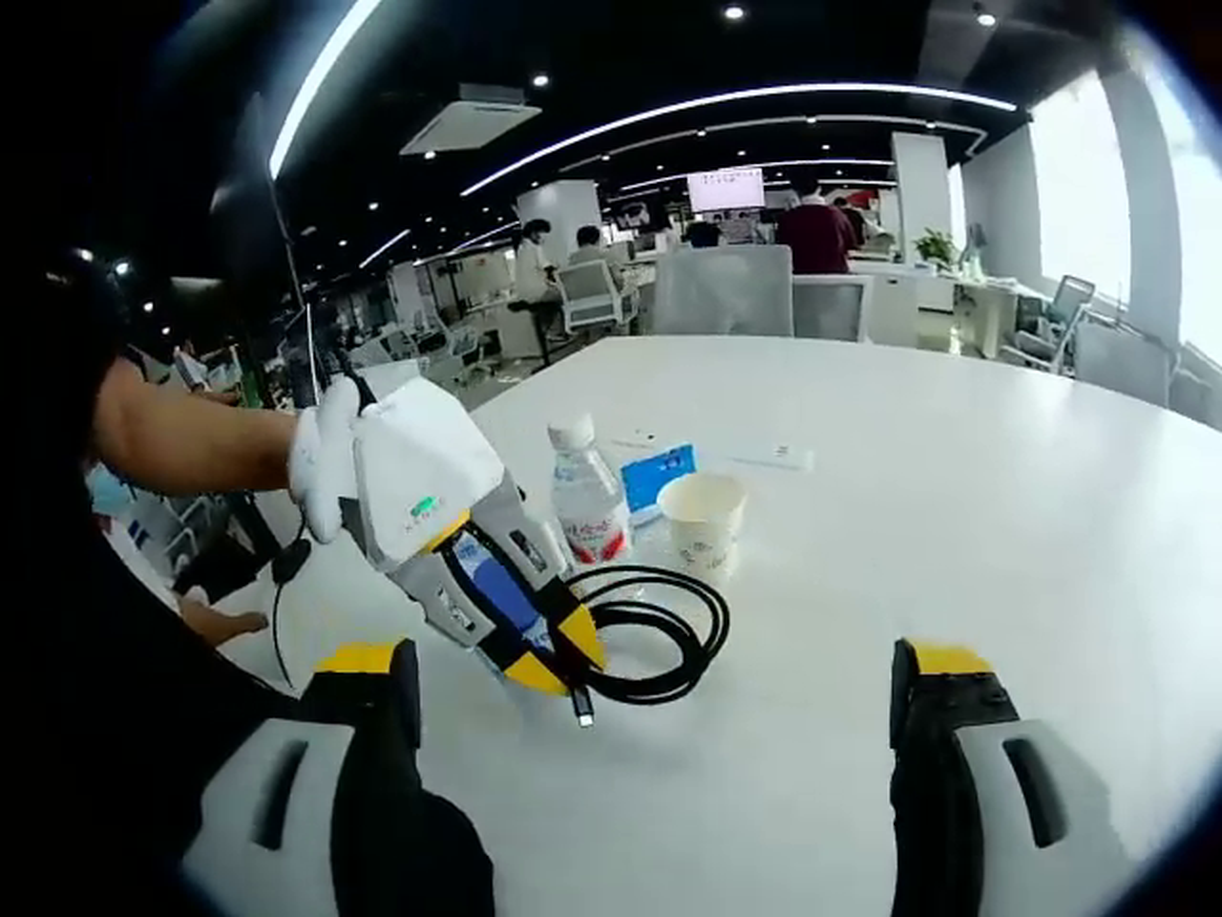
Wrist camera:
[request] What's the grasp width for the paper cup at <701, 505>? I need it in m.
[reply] About 0.058 m.
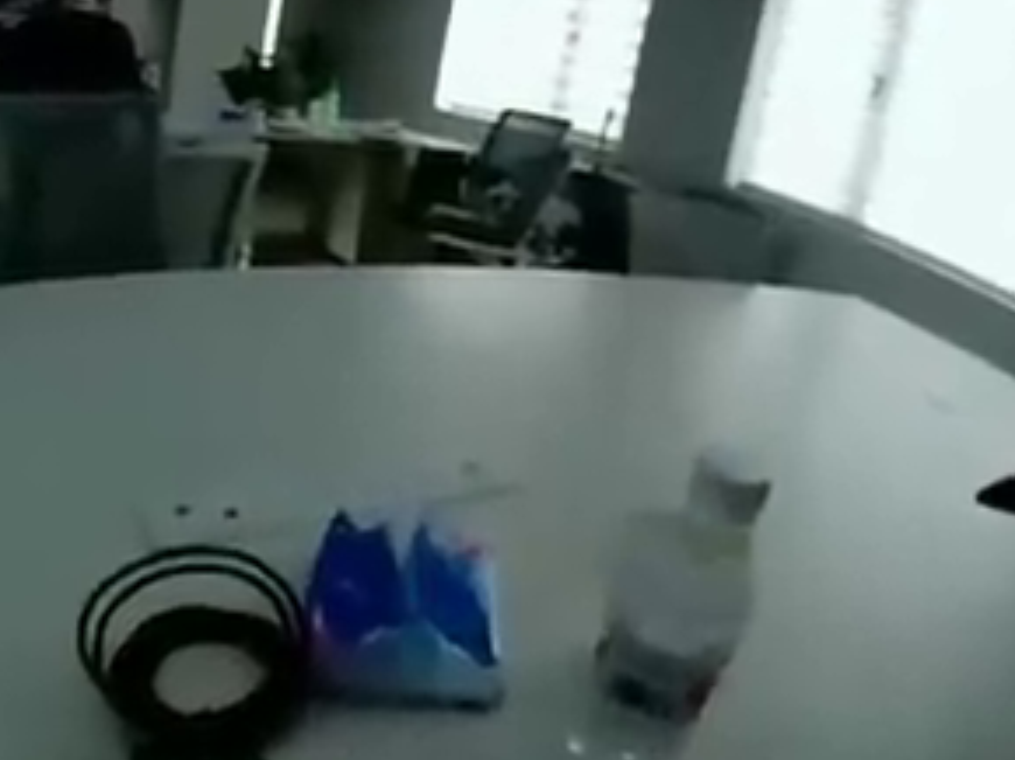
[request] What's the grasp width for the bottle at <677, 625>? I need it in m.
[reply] About 0.058 m.
